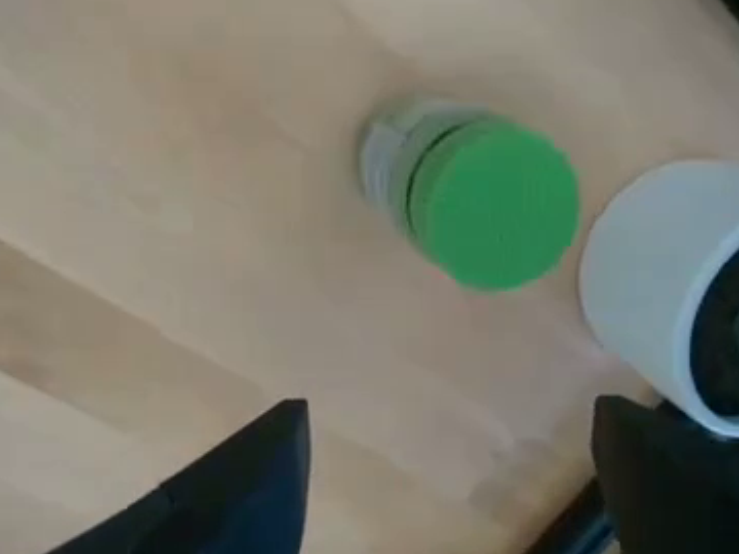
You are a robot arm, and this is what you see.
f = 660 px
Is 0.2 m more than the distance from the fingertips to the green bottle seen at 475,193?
yes
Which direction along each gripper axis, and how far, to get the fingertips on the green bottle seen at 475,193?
0.014 m to the right, 0.026 m up and 0.076 m forward
